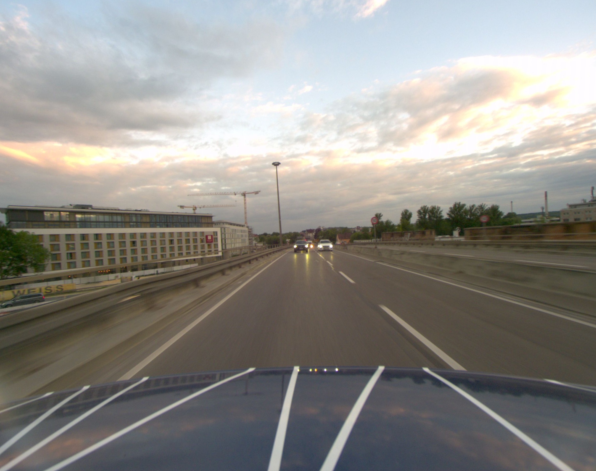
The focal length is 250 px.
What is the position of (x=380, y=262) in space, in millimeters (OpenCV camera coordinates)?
(5438, 1767, 16379)

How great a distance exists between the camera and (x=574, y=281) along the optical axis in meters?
5.38

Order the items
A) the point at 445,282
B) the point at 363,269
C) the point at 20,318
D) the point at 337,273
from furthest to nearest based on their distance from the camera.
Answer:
the point at 20,318 > the point at 363,269 > the point at 337,273 > the point at 445,282

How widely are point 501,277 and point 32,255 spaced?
8850 centimetres

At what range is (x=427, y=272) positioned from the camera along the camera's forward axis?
35.5ft

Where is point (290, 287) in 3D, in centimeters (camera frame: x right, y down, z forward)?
(-25, 180, 864)

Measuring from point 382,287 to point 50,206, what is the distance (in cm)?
10482

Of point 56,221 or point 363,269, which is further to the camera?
point 56,221

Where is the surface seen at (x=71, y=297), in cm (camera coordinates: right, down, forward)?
(-4477, 1220, 4944)

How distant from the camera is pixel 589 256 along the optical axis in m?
12.8

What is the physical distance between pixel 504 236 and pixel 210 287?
70.7 ft

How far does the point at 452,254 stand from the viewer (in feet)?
62.2

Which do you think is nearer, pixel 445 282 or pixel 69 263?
pixel 445 282

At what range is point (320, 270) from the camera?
13205 millimetres

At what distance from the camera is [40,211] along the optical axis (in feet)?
247

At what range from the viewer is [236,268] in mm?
12195

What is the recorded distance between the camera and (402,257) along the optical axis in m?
14.7

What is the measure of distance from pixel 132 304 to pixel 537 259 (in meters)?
17.9

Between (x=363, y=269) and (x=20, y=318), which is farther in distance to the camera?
(x=20, y=318)

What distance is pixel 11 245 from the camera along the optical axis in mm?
59712

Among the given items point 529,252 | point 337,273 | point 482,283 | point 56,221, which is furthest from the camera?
point 56,221

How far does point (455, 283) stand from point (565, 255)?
36.3 feet

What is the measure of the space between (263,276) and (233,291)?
322cm
